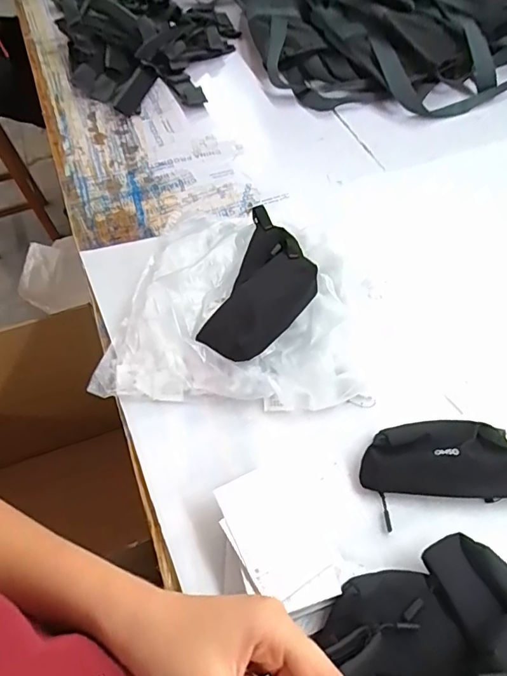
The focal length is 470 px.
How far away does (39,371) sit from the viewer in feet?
3.377

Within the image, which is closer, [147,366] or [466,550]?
[466,550]

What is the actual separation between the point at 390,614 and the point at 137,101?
1.115m

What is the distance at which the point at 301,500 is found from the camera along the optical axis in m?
0.562

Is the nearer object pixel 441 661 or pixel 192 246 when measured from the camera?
pixel 441 661

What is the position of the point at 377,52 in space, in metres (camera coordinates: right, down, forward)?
(0.293, -0.678, 1.115)

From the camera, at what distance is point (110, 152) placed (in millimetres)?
1004

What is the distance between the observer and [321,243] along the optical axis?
0.726 m

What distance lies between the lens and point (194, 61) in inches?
50.22

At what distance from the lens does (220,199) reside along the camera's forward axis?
3.000 ft

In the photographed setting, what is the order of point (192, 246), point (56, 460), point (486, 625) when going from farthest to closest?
point (56, 460) > point (192, 246) > point (486, 625)

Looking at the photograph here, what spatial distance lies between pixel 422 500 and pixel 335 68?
1063 millimetres

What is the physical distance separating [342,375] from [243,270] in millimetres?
222

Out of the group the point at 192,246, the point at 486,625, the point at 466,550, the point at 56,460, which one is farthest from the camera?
the point at 56,460

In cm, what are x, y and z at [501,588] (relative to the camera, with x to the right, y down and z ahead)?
(24.3, 24.5, 46.0)

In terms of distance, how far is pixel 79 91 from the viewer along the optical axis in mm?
1168

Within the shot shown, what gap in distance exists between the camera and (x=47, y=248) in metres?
1.176

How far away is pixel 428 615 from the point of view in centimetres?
46.3

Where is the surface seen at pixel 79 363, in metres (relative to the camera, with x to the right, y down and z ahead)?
(-0.388, 0.056, 1.046)

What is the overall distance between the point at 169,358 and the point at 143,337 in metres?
0.048

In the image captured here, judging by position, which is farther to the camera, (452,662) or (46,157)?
(46,157)

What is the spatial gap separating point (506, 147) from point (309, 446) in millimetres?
872

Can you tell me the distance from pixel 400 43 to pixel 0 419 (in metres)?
1.326
